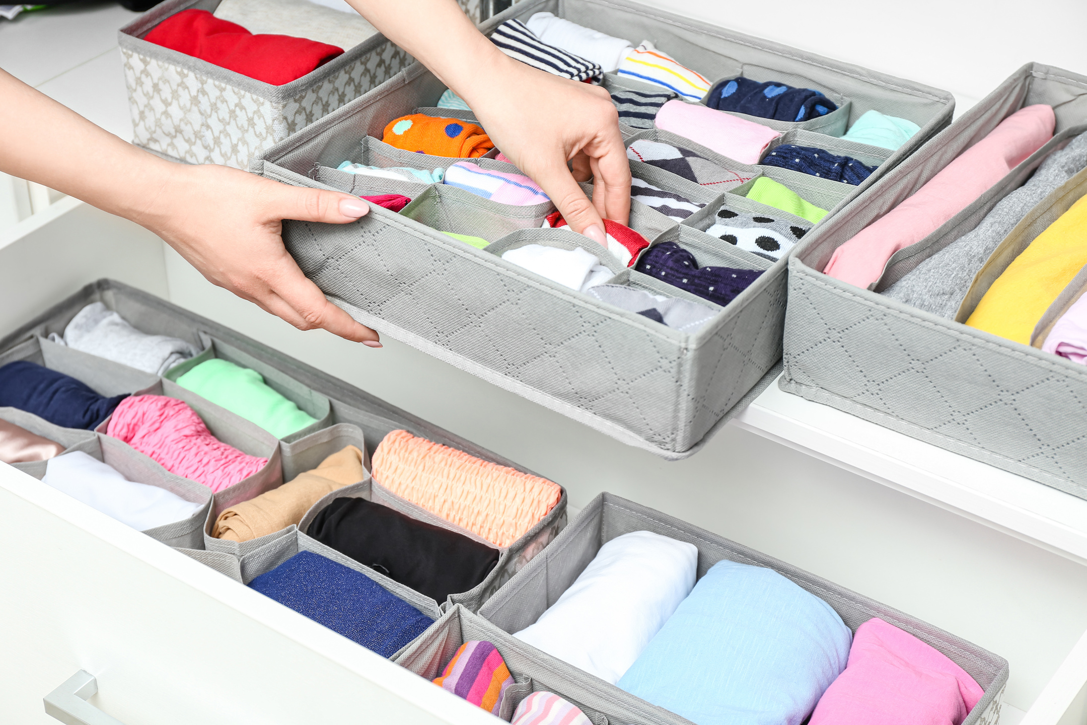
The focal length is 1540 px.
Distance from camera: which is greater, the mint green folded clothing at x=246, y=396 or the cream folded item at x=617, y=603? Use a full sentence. Of the mint green folded clothing at x=246, y=396 and the cream folded item at x=617, y=603, the one sitting further away is the mint green folded clothing.
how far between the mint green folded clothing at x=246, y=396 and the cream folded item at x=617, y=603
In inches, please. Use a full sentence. The distance from the mint green folded clothing at x=246, y=396 to the cream folded item at x=617, y=603 is 14.3 inches.
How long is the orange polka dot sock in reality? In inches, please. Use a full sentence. The length of the orange polka dot sock is about 3.0 inches.
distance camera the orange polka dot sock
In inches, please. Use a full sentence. The camera is separated from the orange polka dot sock by 41.3 inches.
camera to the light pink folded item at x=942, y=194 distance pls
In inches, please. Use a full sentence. The distance between the lens and the light pink folded item at x=942, y=194 is 37.6 inches.
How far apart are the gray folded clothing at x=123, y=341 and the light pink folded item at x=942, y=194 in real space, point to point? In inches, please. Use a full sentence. The distance from the gray folded clothing at x=123, y=341 to the light pink folded item at x=942, y=194 is 25.5 inches.
